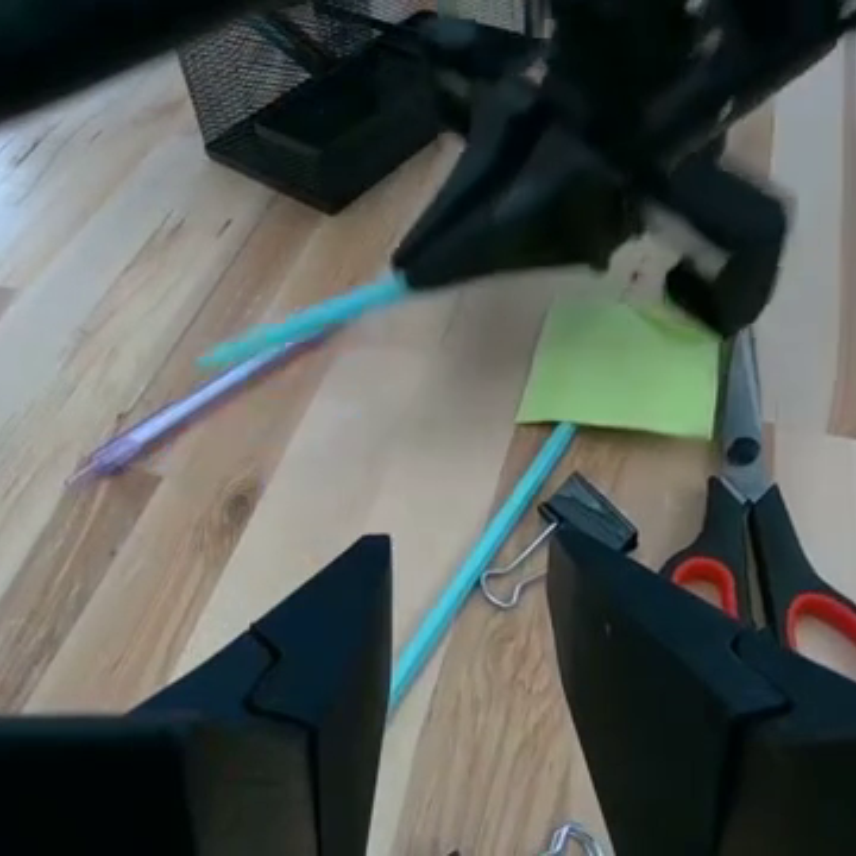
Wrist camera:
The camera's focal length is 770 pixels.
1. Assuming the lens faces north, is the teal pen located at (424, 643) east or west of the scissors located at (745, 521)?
west
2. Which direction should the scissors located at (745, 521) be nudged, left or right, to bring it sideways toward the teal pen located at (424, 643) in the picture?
left
